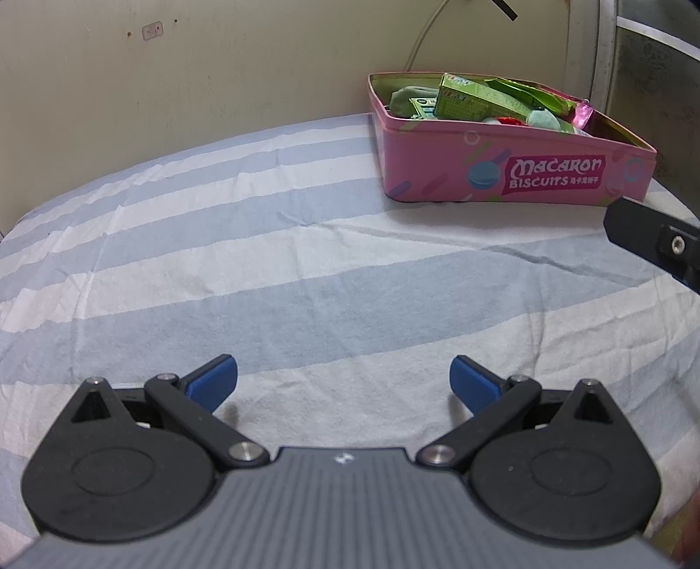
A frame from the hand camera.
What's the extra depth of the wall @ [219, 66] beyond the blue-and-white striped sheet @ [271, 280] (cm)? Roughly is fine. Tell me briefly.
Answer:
My estimate is 17 centimeters.
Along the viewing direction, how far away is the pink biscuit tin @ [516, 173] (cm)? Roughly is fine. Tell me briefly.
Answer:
About 23 centimeters.
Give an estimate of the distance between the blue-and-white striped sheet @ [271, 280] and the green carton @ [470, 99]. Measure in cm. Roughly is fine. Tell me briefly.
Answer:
I'd say 26 centimeters.
